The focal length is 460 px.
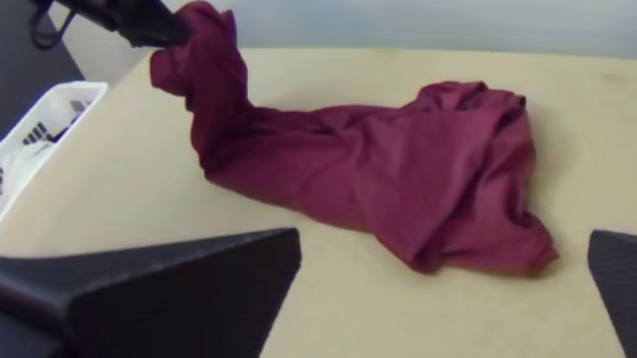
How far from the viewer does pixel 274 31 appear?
0.91 m

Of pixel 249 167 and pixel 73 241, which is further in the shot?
pixel 73 241

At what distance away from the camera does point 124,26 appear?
43.7 cm

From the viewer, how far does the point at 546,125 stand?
0.43 metres

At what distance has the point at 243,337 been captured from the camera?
0.284 feet

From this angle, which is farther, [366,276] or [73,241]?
[73,241]

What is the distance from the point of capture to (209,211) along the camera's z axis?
53.1cm

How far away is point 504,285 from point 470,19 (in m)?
0.47

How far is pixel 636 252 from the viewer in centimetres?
7.0

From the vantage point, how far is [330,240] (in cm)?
43.9

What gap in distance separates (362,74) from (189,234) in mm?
304

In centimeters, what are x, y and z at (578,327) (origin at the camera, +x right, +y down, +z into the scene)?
(18.2, 11.6, 28.9)

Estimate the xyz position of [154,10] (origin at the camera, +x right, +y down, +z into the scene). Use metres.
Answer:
(-0.177, -0.162, 0.434)

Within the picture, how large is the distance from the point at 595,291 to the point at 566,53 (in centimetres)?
44.9

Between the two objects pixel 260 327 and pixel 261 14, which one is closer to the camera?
pixel 260 327

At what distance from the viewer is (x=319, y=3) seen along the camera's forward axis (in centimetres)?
79.3

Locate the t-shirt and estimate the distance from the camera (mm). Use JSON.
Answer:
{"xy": [422, 166], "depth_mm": 404}

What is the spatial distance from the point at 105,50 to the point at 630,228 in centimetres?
154.8
